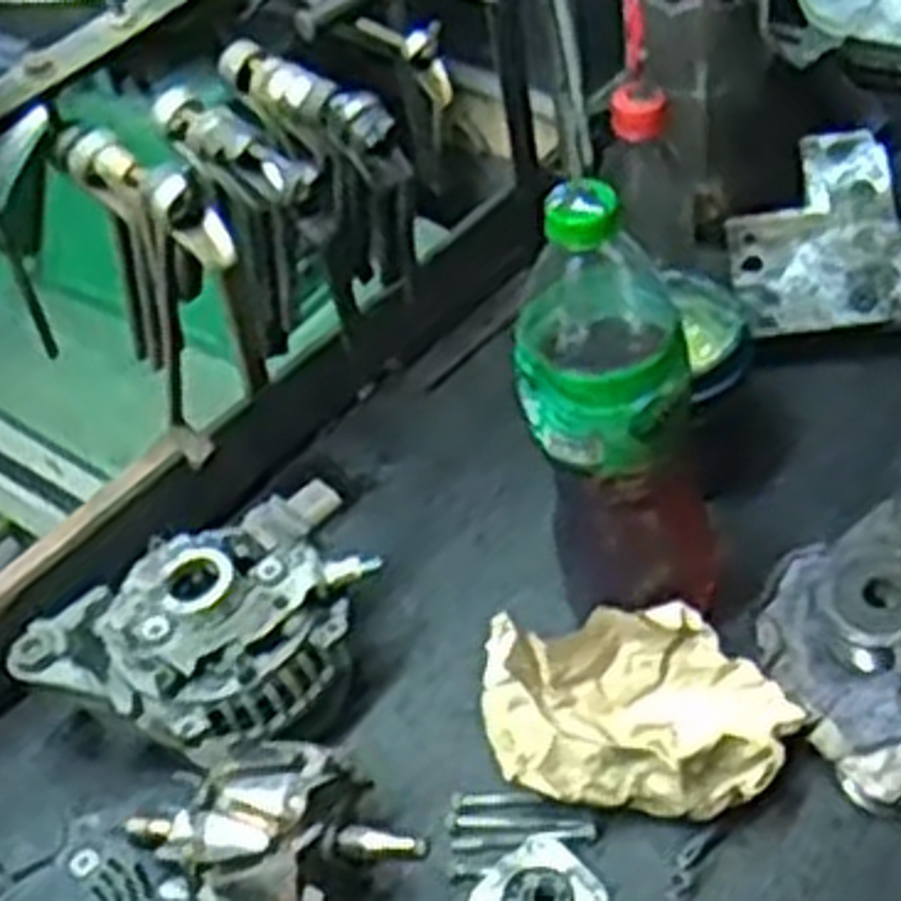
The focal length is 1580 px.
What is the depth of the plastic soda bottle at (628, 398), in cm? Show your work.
Edges: (572, 178), (637, 609)
Actual size ~ 20.6 cm
Apparent size = sqrt((637 - 572)**2 + (609 - 178)**2) = 436 px
Depth = focal length * actual size / apparent size = 1580 * 20.6 / 436 = 74.7 cm
